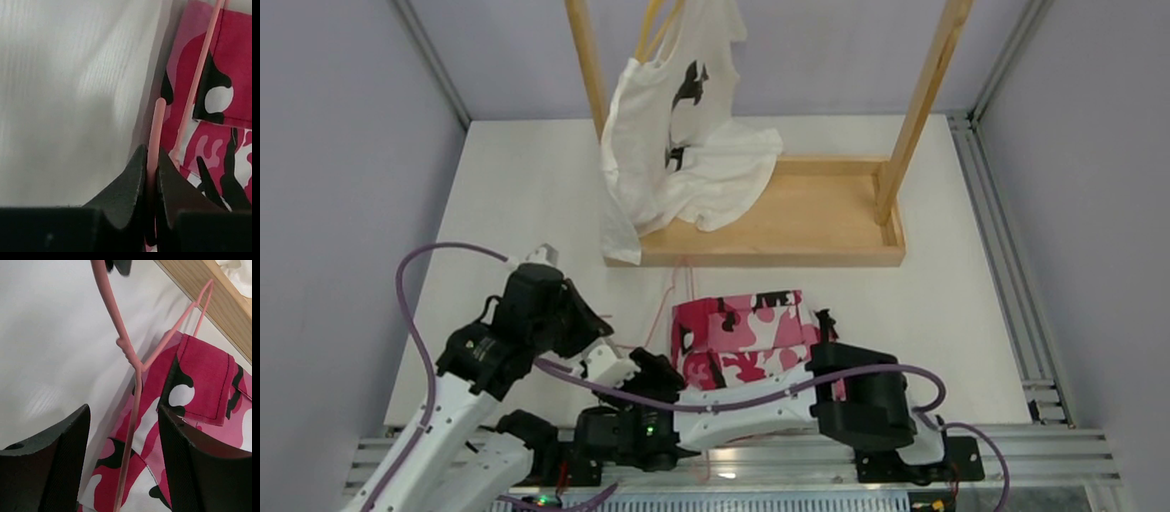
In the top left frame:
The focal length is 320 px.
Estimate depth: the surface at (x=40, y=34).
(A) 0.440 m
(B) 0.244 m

(B)

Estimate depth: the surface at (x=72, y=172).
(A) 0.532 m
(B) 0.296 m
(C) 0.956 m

(B)

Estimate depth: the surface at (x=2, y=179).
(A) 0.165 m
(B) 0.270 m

(B)

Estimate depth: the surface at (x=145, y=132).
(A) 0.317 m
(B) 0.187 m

(A)

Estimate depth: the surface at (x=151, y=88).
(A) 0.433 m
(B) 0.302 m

(B)

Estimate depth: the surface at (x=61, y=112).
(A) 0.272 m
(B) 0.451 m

(A)

